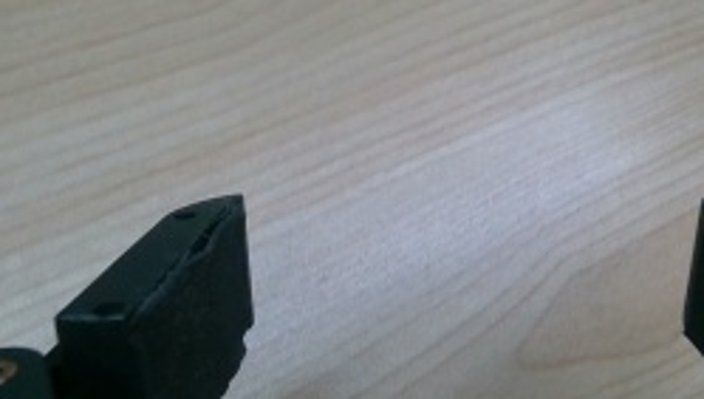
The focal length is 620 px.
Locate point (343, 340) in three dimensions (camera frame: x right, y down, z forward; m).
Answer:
(-0.001, 0.029, 0.127)

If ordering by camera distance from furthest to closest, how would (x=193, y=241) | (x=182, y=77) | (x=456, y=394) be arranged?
1. (x=182, y=77)
2. (x=456, y=394)
3. (x=193, y=241)

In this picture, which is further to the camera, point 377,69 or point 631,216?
point 377,69

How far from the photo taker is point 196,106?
0.161 meters

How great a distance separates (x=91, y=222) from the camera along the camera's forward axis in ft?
0.469

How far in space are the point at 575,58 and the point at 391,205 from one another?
73 millimetres

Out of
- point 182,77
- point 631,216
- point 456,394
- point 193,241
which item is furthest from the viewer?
point 182,77

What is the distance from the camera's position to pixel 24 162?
15.2 cm

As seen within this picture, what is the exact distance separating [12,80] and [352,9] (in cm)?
9.2

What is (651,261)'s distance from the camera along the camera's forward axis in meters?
0.135

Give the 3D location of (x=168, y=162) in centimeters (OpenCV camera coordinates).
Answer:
(-4.3, -0.9, 15.1)

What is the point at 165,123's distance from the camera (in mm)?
158

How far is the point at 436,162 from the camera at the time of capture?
150mm

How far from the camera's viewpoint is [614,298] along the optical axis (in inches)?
5.13

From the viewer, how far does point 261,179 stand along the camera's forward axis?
0.487 ft

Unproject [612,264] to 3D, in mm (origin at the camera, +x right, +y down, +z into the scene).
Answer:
(59, 15, 135)

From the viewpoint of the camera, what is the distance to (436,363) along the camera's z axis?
0.406 feet

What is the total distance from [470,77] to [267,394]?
0.319 ft

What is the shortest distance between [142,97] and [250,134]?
31 millimetres

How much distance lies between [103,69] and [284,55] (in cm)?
4.7

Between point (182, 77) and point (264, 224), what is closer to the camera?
point (264, 224)

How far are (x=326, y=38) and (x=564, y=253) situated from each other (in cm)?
8.8
